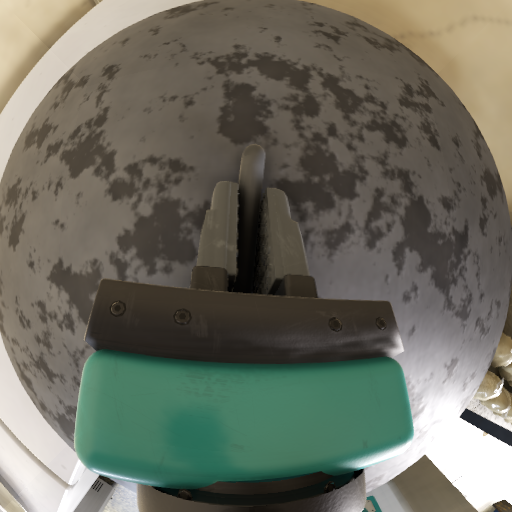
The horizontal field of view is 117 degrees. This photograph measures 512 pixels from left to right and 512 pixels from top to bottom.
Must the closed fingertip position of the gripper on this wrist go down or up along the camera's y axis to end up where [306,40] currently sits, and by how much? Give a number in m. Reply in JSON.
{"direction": "up", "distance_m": 0.171}

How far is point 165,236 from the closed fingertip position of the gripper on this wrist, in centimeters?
5.7

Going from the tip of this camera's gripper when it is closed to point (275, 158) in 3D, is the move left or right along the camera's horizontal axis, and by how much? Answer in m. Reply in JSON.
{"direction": "right", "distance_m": 0.018}

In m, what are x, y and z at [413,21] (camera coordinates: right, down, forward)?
(0.324, -0.482, 0.275)

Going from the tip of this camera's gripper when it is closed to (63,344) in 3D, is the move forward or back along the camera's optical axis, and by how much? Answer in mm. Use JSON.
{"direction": "forward", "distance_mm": 25}

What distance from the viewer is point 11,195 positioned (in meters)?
0.165

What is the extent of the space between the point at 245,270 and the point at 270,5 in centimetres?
28.8

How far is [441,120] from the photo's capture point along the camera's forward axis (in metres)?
0.167

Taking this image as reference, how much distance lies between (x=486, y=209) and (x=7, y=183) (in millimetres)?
499

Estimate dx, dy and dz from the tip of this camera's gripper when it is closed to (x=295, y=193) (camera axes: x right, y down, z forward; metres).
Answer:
(0.031, -0.017, 0.024)

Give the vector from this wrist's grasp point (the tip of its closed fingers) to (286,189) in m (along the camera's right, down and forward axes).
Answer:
(0.025, -0.019, 0.024)

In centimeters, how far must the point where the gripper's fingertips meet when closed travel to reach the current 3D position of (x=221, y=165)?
4.6

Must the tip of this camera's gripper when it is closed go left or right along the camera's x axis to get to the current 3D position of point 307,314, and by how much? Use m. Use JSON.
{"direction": "right", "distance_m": 0.021}

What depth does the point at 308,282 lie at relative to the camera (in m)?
0.083

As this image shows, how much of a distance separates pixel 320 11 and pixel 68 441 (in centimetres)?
55.5

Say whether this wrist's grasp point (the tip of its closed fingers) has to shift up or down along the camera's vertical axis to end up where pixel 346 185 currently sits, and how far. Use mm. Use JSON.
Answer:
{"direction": "up", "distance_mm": 25}

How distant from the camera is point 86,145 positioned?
0.157m

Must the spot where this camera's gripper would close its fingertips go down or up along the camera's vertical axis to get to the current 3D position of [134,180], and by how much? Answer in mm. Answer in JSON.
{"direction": "up", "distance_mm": 30}

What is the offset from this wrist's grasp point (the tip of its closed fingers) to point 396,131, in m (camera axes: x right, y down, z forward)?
(0.117, -0.076, 0.031)

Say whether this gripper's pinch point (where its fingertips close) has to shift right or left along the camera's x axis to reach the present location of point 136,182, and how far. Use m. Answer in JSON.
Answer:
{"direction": "left", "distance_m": 0.076}
